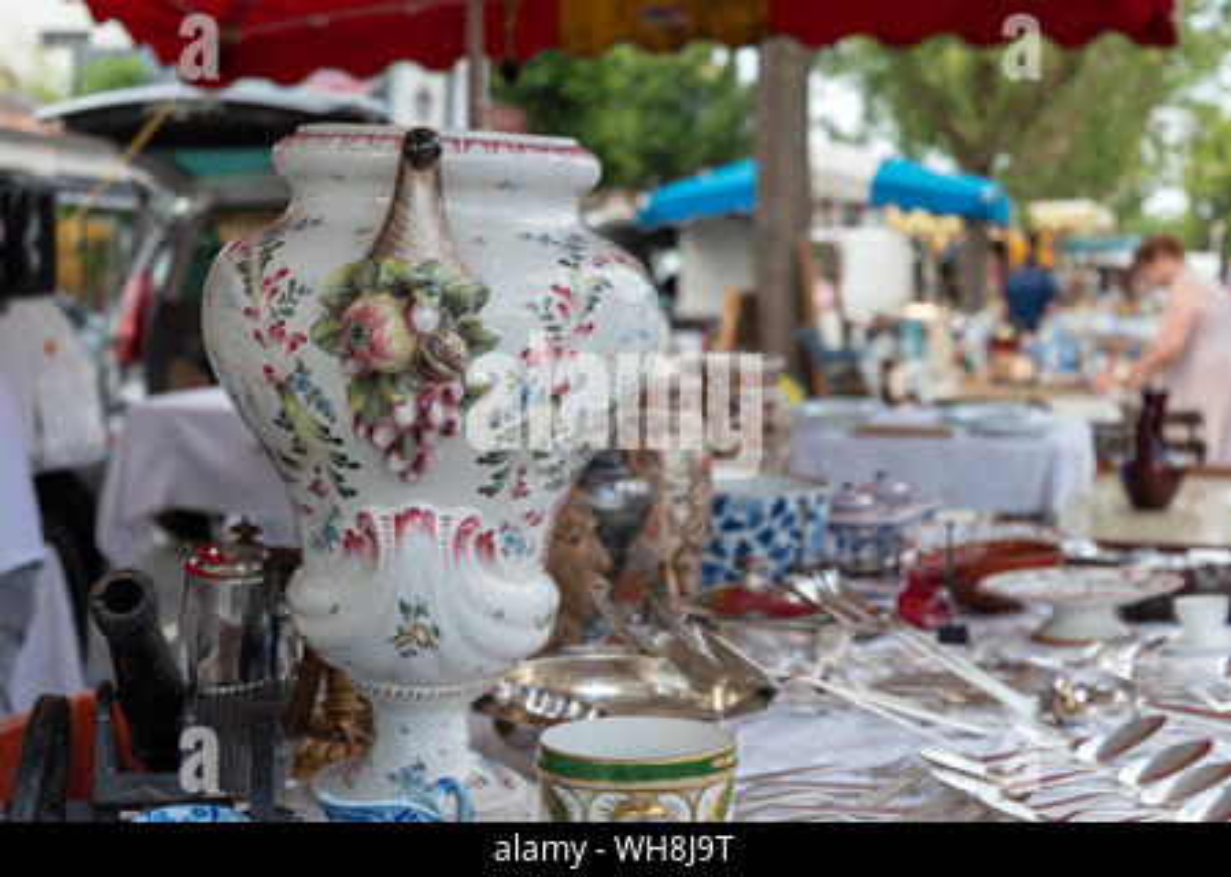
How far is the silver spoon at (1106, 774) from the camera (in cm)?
130.1
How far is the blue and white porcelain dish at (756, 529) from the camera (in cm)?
197.9
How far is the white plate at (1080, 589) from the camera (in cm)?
190.7
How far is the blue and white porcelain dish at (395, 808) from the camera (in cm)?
111.8
